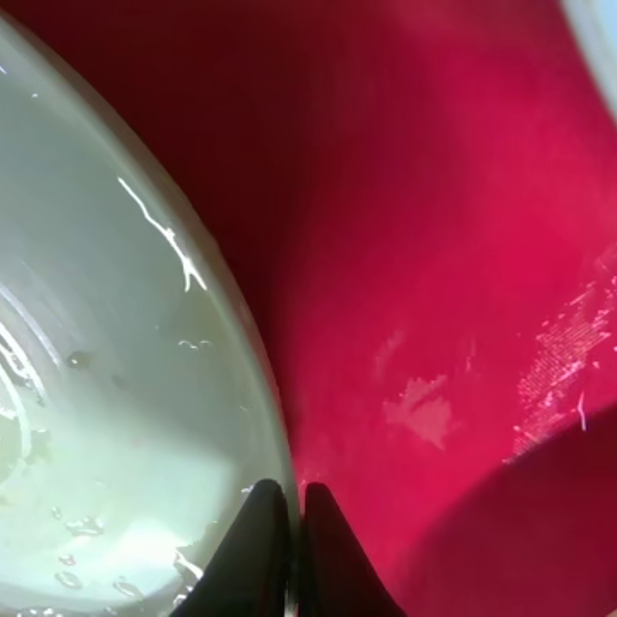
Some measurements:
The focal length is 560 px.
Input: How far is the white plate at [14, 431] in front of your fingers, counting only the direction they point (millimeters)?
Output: Around 22 mm.
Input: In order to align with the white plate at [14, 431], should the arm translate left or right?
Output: Left.
